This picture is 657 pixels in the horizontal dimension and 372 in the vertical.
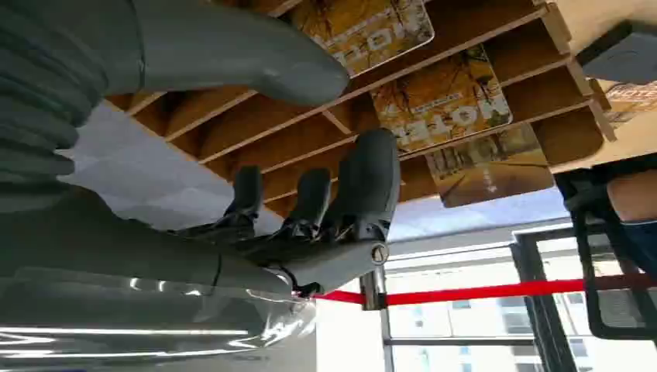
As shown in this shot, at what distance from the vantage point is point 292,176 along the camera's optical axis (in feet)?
0.885

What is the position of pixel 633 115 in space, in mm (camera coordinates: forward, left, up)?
(391, -358, 86)

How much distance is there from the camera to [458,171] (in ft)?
0.733

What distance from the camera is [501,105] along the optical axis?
0.167 meters

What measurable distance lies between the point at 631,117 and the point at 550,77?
1.047ft

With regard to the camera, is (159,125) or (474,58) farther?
(159,125)

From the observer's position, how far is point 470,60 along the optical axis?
0.175 meters

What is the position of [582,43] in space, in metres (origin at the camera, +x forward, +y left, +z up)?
(0.284, -0.217, 0.124)

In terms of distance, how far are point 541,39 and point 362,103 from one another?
0.103 m

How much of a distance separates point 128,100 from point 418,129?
0.192m

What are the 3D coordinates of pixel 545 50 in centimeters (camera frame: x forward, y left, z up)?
(16.2, -10.6, 6.7)

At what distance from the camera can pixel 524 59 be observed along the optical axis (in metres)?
0.167

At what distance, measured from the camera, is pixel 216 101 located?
0.216m

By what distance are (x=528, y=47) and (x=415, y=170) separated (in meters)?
0.107

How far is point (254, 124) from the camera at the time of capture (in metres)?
0.232

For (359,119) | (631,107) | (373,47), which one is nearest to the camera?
(373,47)

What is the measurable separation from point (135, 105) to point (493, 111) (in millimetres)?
216

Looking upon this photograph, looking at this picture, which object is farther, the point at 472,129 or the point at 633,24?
the point at 633,24

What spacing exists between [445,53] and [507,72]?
3.5 centimetres

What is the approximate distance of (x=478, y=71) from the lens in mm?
173

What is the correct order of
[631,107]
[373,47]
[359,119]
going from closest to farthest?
1. [373,47]
2. [359,119]
3. [631,107]

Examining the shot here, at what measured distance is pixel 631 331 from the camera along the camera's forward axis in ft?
2.768

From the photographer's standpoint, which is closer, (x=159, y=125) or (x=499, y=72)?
(x=499, y=72)
